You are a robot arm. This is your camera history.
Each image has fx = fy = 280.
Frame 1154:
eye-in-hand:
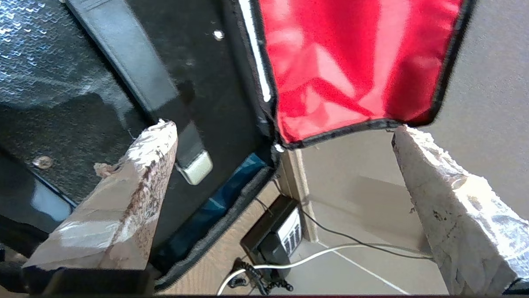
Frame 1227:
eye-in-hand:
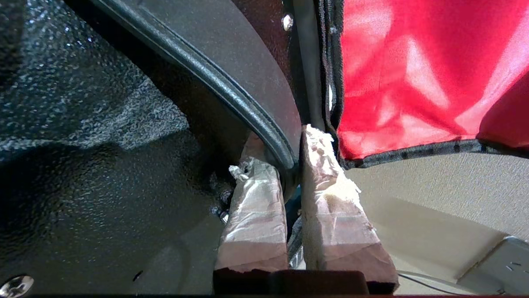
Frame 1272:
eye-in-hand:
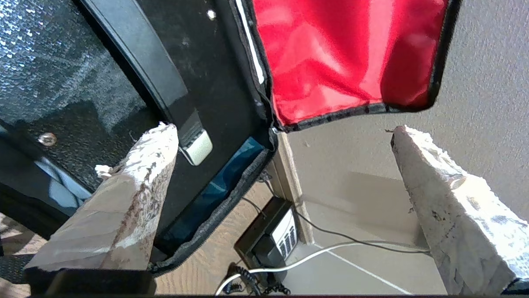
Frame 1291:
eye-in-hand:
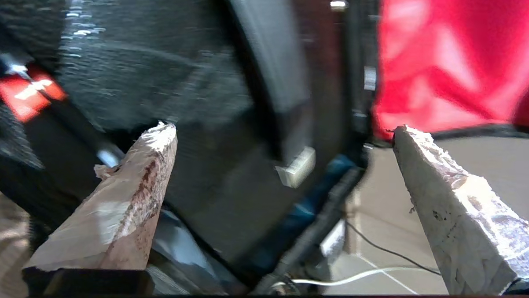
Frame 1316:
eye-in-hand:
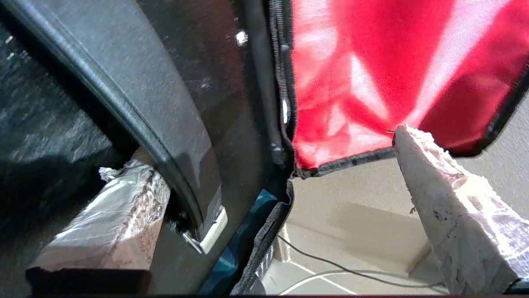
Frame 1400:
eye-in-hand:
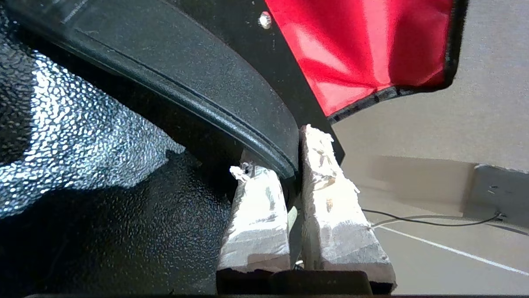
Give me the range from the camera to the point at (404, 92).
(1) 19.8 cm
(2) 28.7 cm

(2) 28.7 cm

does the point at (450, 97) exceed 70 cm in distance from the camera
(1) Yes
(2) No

(2) No

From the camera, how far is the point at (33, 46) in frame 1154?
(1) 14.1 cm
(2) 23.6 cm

(1) 14.1 cm

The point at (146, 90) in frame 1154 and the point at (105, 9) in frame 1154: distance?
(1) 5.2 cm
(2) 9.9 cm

(1) 5.2 cm

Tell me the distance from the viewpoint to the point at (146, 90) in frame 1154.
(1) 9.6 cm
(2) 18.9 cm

(2) 18.9 cm

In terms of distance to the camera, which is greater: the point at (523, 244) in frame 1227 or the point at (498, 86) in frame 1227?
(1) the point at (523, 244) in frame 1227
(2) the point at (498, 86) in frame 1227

(1) the point at (523, 244) in frame 1227

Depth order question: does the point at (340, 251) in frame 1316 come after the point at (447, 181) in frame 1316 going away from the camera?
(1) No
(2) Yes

(2) Yes

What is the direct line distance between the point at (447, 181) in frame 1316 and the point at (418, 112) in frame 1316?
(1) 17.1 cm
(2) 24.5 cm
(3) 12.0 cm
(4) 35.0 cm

(1) 17.1 cm

